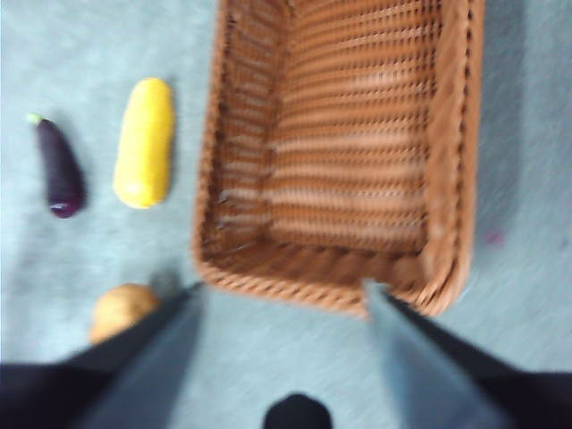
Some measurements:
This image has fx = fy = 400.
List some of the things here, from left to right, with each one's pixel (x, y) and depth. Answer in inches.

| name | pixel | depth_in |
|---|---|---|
| purple eggplant | [65, 187] | 17.4 |
| orange-brown round vegetable | [121, 307] | 13.5 |
| yellow squash | [142, 166] | 15.1 |
| brown wicker basket | [340, 149] | 12.2 |

